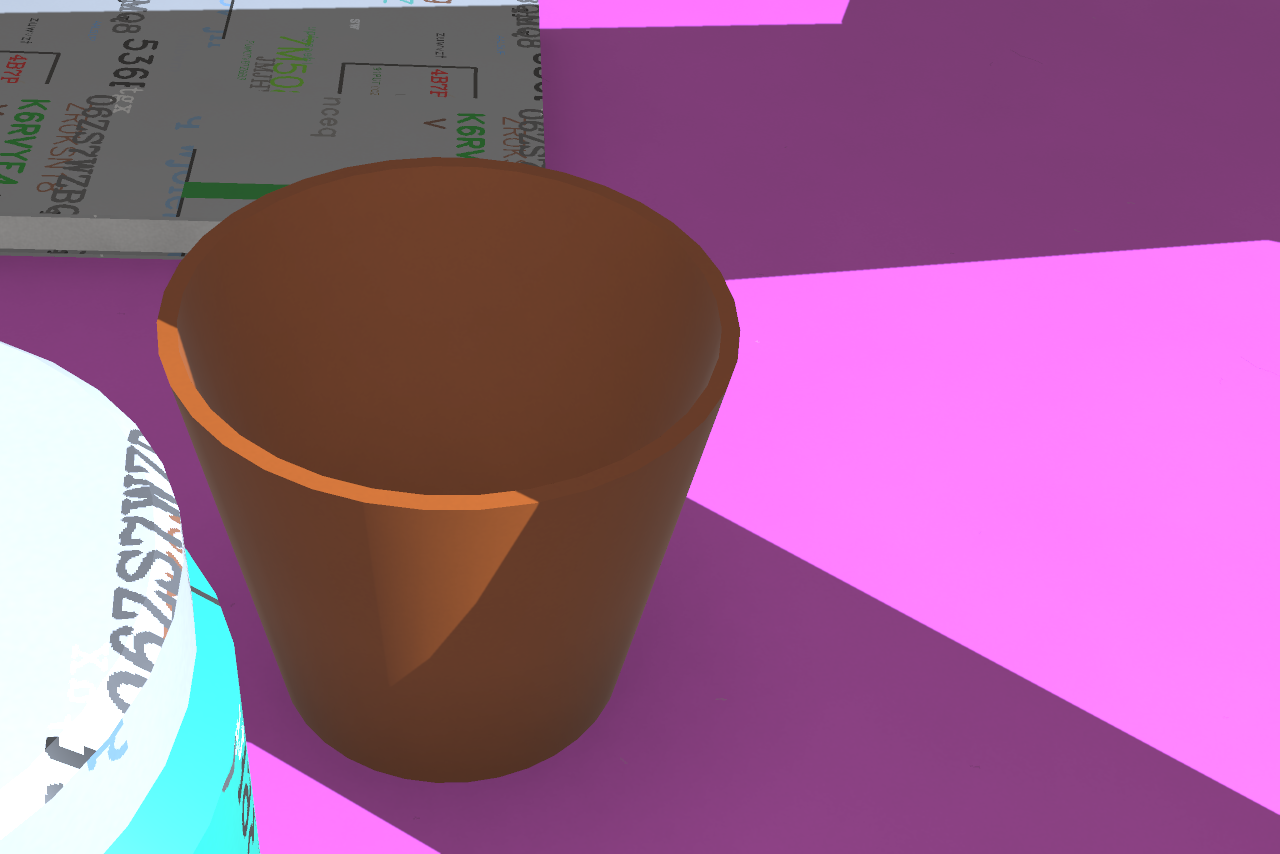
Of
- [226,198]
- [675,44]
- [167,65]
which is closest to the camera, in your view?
[226,198]

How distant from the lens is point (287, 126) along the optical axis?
430mm

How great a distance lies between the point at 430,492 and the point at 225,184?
121mm

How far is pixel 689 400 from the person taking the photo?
281mm

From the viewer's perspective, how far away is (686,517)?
349 mm

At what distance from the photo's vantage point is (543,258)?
0.30 m

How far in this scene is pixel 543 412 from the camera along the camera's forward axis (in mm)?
320

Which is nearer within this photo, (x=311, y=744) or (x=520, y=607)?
(x=520, y=607)

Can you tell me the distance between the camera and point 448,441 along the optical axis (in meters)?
0.33

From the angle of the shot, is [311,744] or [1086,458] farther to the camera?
[1086,458]

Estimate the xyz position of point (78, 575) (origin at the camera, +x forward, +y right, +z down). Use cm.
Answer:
(13.3, -4.5, 1.2)

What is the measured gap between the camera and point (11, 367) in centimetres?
15.2

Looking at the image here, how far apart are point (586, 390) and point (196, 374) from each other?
0.251ft

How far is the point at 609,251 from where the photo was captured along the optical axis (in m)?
0.30

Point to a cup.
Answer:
[448, 393]

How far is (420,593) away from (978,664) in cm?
12.6

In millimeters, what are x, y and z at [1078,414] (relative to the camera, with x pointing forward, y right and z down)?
(384, 101, -3)

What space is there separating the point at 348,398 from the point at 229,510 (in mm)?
60
